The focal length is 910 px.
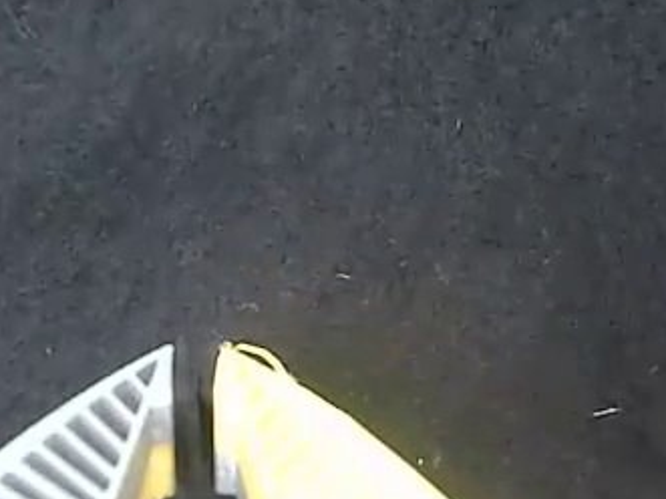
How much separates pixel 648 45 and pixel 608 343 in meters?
0.055

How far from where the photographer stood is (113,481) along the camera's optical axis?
101mm

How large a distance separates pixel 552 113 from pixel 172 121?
0.068 metres

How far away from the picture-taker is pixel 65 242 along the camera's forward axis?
0.148 meters

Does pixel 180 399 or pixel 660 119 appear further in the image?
pixel 660 119

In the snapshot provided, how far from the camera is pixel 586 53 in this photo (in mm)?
171

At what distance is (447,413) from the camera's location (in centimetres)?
15.7

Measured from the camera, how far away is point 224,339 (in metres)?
0.151

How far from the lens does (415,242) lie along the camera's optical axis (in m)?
0.160

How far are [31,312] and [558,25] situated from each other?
10.6 centimetres

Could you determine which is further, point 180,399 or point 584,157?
point 584,157

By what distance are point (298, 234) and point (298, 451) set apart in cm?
5.2

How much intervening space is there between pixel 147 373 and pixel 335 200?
0.048m

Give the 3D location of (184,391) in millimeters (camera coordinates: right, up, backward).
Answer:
(-24, -23, -148)

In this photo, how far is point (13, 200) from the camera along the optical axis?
0.147 m

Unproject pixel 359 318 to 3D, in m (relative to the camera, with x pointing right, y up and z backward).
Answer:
(0.004, -0.012, -0.156)

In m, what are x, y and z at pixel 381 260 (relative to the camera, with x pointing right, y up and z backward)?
(0.008, -0.002, -0.158)

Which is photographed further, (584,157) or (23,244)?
(584,157)

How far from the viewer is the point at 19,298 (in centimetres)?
14.5

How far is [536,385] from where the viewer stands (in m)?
0.161

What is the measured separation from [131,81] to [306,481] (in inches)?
3.12
